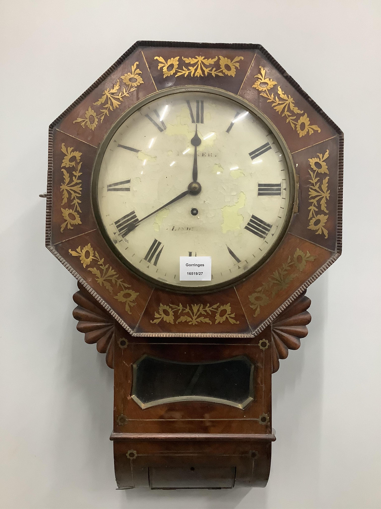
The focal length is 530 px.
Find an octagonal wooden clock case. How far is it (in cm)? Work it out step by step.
Position in the image: (201, 212)
Opposite edges: (192, 487), (195, 44)
Size in the image = sqrt((195 - 192)**2 + (487 - 44)**2) = 443 px
Actual size ~ 70.8 cm
Distance from the camera = focal length * actual size / size in the image = 530 * 70.8 / 443 = 84.7 cm
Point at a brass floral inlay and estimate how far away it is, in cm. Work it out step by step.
Position in the image: (71, 187)
Opposite edges: (71, 147), (71, 228)
Size in the image = 228 - 147 = 81 px
Actual size ~ 12.9 cm
Distance from the camera = focal length * actual size / size in the image = 530 * 12.9 / 81 = 84.4 cm
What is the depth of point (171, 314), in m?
0.85
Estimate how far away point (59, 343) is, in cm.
102.4
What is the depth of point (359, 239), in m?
1.03
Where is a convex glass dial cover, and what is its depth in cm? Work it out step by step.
Position in the image: (193, 188)
Opposite edges: (93, 191), (294, 184)
Size in the image = sqrt((294 - 93)**2 + (191 - 184)**2) = 201 px
Actual size ~ 32.2 cm
Distance from the camera = focal length * actual size / size in the image = 530 * 32.2 / 201 = 84.9 cm
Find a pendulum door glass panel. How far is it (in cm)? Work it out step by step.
Position in the image: (193, 382)
Opposite edges: (133, 382), (252, 382)
Size in the image = 252 - 133 = 119 px
Actual size ~ 19.8 cm
Distance from the camera = focal length * actual size / size in the image = 530 * 19.8 / 119 = 88.2 cm
